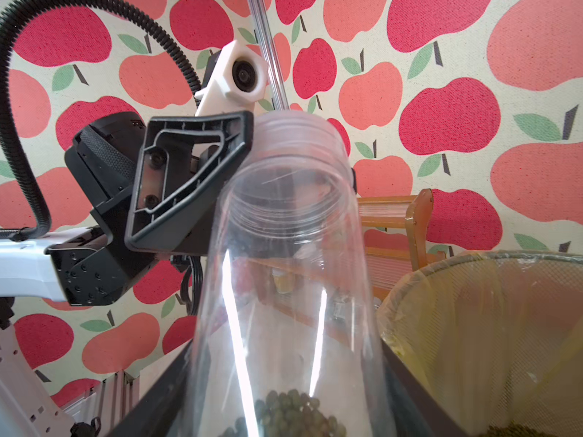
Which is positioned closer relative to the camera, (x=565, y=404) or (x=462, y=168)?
(x=565, y=404)

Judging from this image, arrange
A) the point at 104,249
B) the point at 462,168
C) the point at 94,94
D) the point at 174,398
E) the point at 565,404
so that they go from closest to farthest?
the point at 174,398, the point at 104,249, the point at 565,404, the point at 462,168, the point at 94,94

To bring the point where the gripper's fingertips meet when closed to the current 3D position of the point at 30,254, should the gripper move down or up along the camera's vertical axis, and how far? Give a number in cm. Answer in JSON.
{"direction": "up", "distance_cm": 2.0}

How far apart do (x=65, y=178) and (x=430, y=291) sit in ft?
2.601

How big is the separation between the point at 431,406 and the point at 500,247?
59.1 centimetres

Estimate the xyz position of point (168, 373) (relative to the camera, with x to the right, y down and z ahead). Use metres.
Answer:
(-0.037, 0.043, 0.072)

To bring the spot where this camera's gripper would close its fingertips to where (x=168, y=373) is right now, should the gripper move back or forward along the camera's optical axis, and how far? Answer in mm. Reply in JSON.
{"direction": "back", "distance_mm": 25}

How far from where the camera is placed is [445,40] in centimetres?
46.6

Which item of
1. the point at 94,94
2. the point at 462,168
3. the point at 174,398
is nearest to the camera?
the point at 174,398

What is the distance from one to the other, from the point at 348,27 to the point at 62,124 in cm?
73.4

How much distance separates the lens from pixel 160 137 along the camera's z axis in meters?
0.117

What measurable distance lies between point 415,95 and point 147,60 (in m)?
0.687

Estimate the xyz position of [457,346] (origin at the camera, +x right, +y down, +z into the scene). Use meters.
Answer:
(0.206, 0.148, 0.317)

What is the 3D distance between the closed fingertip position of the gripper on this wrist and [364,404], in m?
0.035

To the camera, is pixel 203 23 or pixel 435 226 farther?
pixel 203 23

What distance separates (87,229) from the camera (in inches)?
9.21

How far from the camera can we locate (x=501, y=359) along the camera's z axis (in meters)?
0.318

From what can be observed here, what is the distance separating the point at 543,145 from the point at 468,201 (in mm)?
146

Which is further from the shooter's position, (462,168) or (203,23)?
(203,23)

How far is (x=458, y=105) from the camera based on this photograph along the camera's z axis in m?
0.484

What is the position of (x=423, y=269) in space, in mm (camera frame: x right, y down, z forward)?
(157, 56, 301)

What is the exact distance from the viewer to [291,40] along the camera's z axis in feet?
2.491

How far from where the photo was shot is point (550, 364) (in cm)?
29.4

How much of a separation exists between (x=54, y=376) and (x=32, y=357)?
74mm

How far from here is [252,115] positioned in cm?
9.4

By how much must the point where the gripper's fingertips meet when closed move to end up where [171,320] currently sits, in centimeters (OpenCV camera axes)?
(-37.9, 25.2, 67.1)

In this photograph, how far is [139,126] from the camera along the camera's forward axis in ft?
0.584
